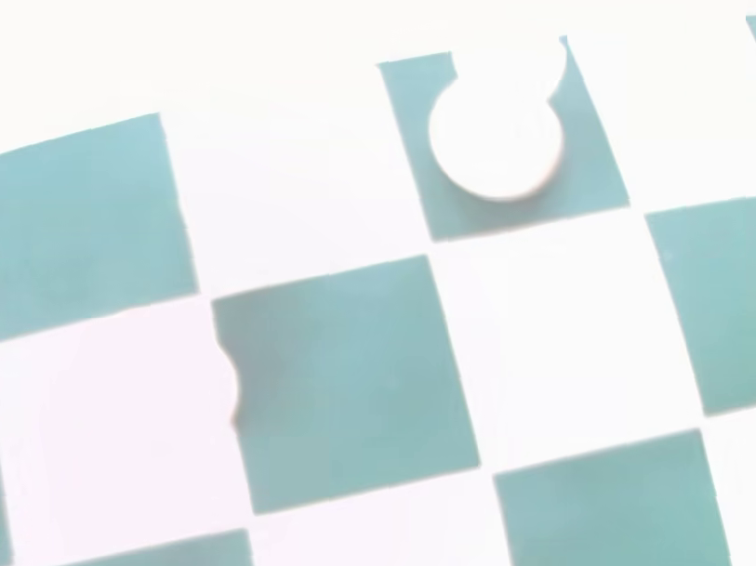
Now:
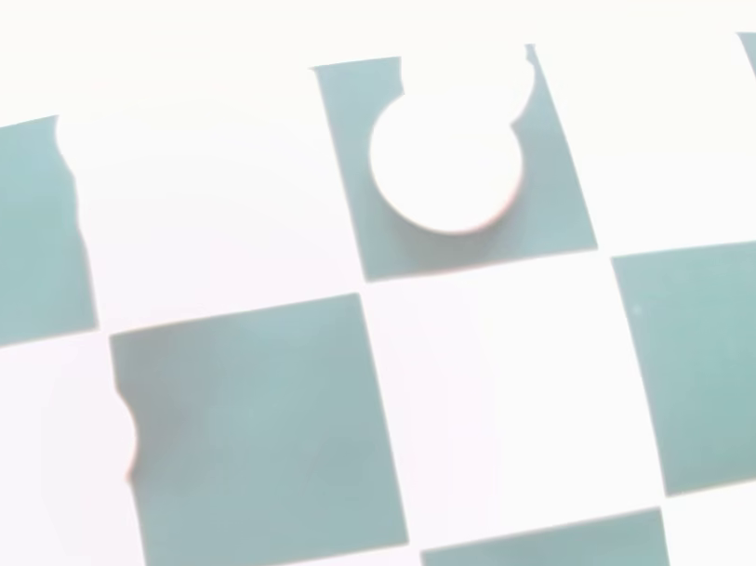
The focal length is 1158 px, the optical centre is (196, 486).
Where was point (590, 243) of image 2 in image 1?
[624, 202]
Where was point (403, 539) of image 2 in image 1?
[475, 464]
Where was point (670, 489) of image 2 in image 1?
[708, 411]
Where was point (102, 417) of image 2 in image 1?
[204, 372]
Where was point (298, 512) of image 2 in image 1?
[383, 445]
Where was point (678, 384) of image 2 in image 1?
[709, 320]
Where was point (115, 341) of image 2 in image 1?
[216, 305]
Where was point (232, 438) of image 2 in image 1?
[321, 383]
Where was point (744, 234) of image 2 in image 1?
out of view
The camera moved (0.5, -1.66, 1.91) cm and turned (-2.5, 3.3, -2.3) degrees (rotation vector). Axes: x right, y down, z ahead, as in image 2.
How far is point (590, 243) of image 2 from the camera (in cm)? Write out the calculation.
In image 1: (624, 202)
Lens distortion: too large to triangulate
Depth: about 15.8 cm
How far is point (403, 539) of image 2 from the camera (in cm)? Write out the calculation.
In image 1: (475, 464)
Lens distortion: small
With the camera's turn undone = (475, 464) rotated by (2.5, -3.3, 2.3) degrees = (407, 424)
Parallax in y = 424 - 539 = -115 px
Pixels from centre = 424 - 486 = -62 px
Depth = (focal length * move down - pixels from centre * move ahead) / parallax = (1158 * (-1.66) - (-62) * 1.91) / (-115) = (-1922.28 - (-118.42)) / (-115) = -1803.86 / (-115) = 15.7 cm
